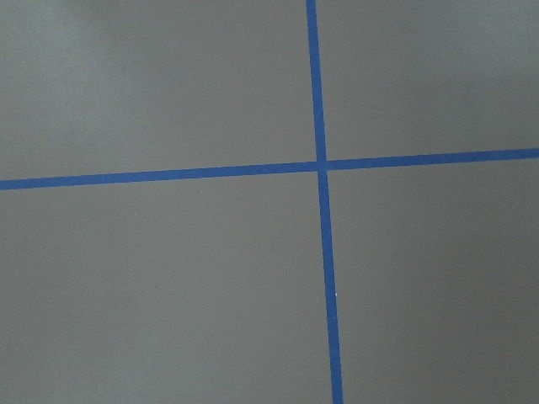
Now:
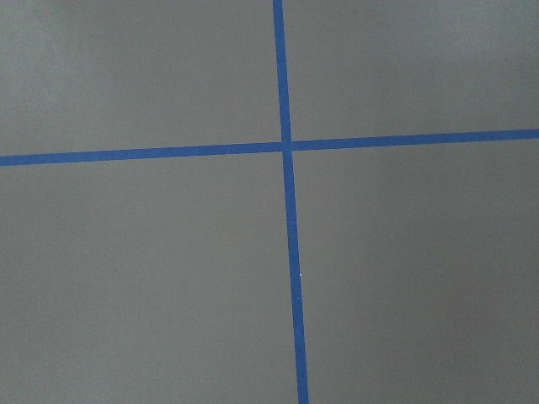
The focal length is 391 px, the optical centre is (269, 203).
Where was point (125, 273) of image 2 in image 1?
[166, 289]
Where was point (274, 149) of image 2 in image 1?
[310, 168]
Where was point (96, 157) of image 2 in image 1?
[139, 178]
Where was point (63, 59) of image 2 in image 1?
[107, 84]
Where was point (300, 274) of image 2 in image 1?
[335, 294]
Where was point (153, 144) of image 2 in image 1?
[192, 165]
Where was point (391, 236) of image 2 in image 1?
[427, 256]
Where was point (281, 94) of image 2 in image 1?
[316, 114]
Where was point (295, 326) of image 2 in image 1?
[330, 343]
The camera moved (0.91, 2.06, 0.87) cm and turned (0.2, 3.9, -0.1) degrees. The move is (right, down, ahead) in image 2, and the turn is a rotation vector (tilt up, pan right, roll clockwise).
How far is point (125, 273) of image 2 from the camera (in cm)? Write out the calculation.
Same point in image 1: (166, 289)
Lens distortion: small
With the camera's turn undone = (166, 289) rotated by (-0.2, -3.9, 0.1) degrees = (137, 292)
Shift in y = 292 - 273 = 19 px
Pixels from centre = 292 - 203 = 89 px
Depth = (focal length × move down - pixels from centre × move ahead) / shift = (391 × 2.06 - 89 × 0.87) / 19 = (805.46 - 77.43) / 19 = 728.03 / 19 = 38.3 cm
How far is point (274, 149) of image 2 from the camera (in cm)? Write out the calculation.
Same point in image 1: (310, 168)
Lens distortion: small
With the camera's turn undone = (310, 168) rotated by (-0.2, -3.9, 0.1) degrees = (283, 170)
Shift in y = 170 - 149 = 21 px
Pixels from centre = 170 - 203 = -33 px
Depth = (focal length × move down - pixels from centre × move ahead) / shift = (391 × 2.06 - (-33) × 0.87) / 21 = (805.46 - (-28.71)) / 21 = 834.17 / 21 = 39.7 cm
